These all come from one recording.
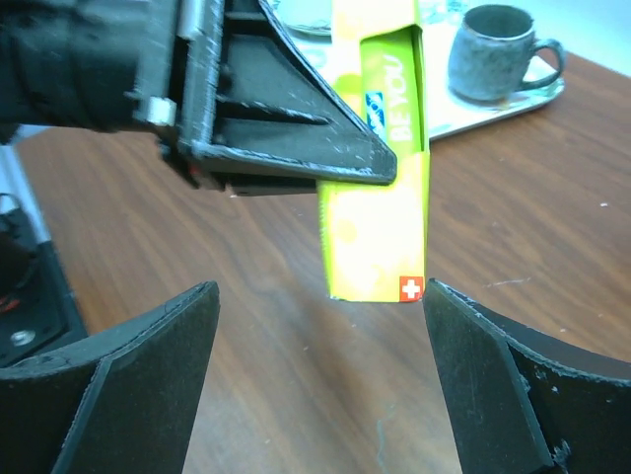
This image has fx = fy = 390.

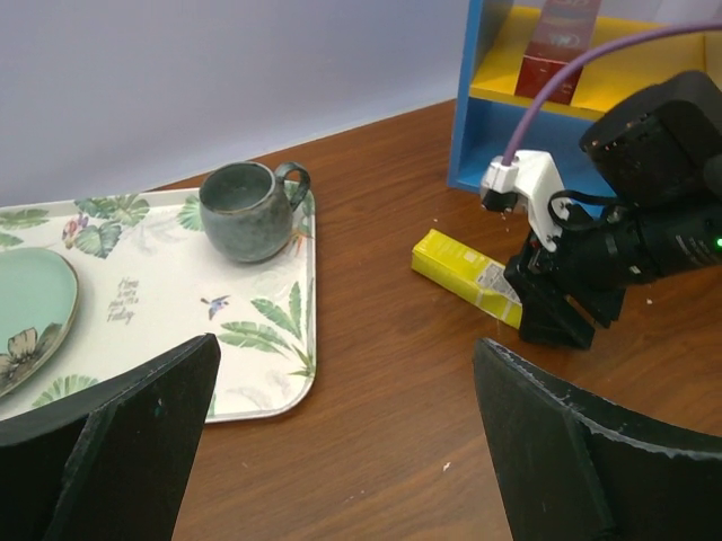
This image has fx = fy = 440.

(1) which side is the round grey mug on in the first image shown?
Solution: right
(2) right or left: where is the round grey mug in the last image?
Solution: left
